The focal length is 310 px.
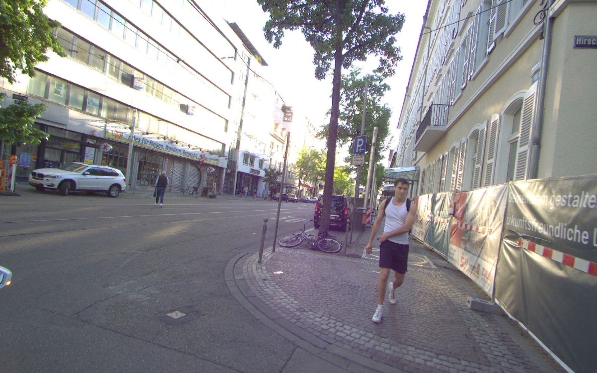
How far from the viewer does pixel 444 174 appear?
12.5 meters

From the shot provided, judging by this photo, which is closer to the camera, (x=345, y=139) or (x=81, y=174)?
(x=81, y=174)

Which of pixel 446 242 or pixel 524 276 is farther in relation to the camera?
pixel 446 242

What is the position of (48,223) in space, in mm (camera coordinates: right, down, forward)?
(-6389, 689, 7815)

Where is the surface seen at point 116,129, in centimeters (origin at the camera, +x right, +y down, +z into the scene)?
(-1432, -492, 2392)

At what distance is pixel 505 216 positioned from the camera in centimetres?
484

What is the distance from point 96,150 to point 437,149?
23.5 meters

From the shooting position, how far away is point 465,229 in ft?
22.9

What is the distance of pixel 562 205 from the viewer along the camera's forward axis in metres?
3.26

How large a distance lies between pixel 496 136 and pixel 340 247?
183 inches

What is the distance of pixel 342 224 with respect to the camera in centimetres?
1511

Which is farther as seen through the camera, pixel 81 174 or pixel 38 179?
pixel 81 174

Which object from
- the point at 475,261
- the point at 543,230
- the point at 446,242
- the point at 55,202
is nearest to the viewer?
the point at 543,230

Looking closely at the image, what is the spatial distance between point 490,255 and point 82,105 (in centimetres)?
2595

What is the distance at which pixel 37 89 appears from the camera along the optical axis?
1899 cm

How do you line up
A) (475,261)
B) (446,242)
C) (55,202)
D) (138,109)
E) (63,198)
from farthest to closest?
(138,109) → (63,198) → (55,202) → (446,242) → (475,261)

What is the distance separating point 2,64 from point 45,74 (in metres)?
7.35

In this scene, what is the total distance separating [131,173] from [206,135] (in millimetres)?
11276

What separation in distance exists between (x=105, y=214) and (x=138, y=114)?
1886cm

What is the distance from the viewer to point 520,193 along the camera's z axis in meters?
4.25

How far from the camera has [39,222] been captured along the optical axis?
7752 mm

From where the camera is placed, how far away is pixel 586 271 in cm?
281

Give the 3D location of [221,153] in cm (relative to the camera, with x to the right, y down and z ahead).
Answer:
(-1042, -531, 4082)
